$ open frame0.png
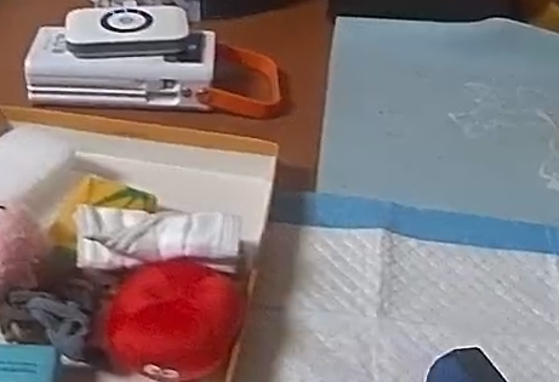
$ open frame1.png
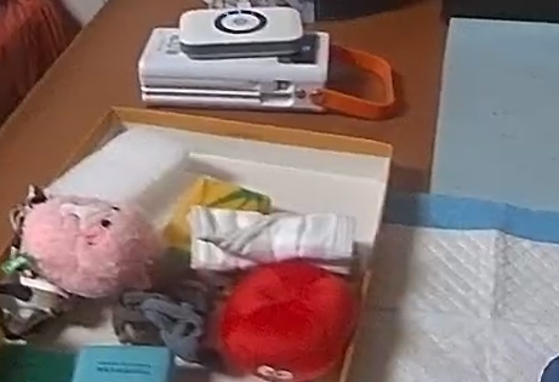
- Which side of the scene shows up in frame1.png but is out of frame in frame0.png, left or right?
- Left.
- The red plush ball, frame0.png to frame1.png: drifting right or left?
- Right.
